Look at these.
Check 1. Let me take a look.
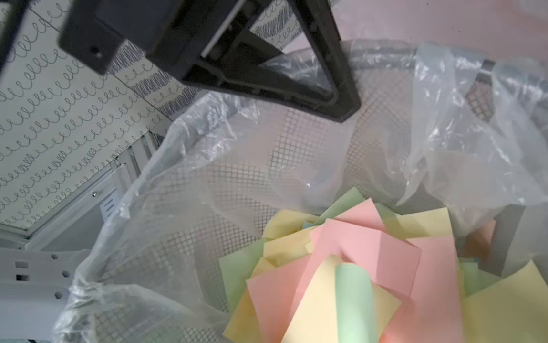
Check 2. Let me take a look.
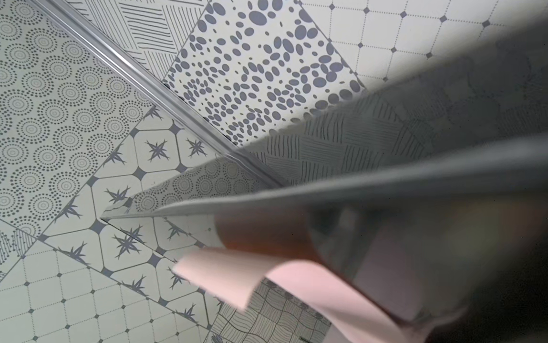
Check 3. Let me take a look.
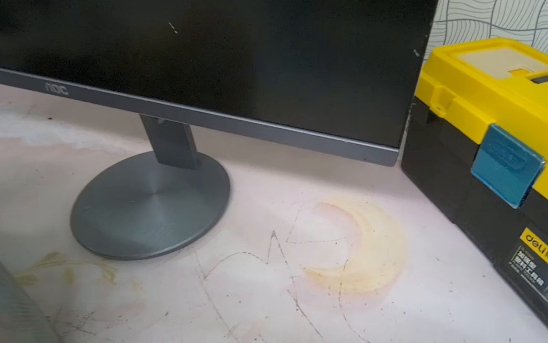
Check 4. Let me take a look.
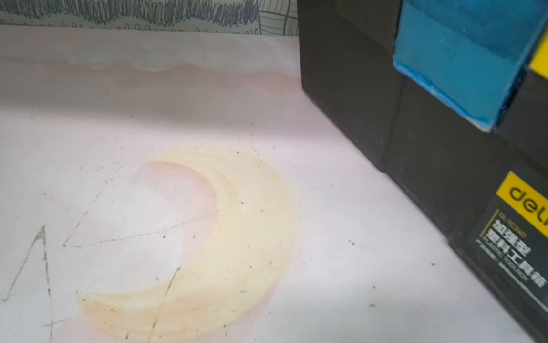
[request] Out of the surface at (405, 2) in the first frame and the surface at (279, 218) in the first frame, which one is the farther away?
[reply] The surface at (405, 2) in the first frame.
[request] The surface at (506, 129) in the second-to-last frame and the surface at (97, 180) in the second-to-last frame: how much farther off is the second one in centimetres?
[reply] 22.1 cm.
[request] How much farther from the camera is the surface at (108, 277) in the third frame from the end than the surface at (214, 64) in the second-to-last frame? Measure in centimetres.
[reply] 36.3 cm.
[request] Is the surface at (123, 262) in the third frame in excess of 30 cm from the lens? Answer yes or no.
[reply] Yes.
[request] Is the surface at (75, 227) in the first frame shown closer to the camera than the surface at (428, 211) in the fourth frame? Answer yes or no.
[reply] No.
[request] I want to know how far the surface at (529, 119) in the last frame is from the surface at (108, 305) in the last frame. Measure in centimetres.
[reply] 23.5 cm.
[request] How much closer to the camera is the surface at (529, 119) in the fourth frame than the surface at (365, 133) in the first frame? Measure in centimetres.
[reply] 6.8 cm.
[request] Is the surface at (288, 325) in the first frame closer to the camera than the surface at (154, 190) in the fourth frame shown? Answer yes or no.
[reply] Yes.
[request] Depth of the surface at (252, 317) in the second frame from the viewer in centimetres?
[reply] 73.0 cm.
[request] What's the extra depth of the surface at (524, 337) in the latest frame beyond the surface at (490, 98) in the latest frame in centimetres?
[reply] 3.1 cm.
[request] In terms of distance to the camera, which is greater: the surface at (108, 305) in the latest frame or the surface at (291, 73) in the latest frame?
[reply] The surface at (291, 73) in the latest frame.
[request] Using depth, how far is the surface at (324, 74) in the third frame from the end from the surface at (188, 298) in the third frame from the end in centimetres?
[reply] 48.9 cm.
